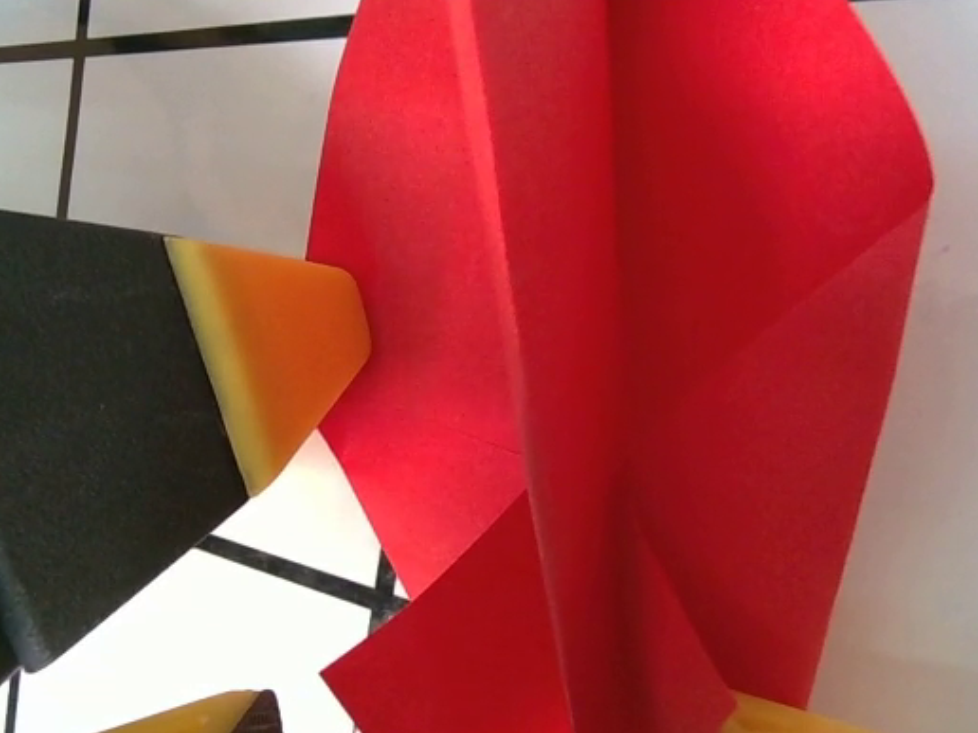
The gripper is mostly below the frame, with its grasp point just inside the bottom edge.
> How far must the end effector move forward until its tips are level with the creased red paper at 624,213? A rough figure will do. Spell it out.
forty-four millimetres
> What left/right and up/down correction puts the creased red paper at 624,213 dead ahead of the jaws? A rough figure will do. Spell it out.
right twenty-three millimetres, up fifty-five millimetres
